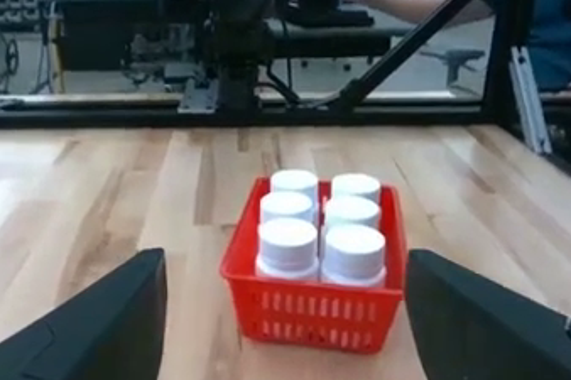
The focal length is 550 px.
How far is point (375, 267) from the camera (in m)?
0.30
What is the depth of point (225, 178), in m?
0.48
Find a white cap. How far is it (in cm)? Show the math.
Location: (355, 242)
Edge pixels: (323, 252), (384, 252)
Span in the image = 384 - 323 = 61 px
Physical span ≈ 3.3 cm
Distance from the camera = focal length × physical span / span in the image = 550 × 3.3 / 61 = 29.8 cm
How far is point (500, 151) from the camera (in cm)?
51.6
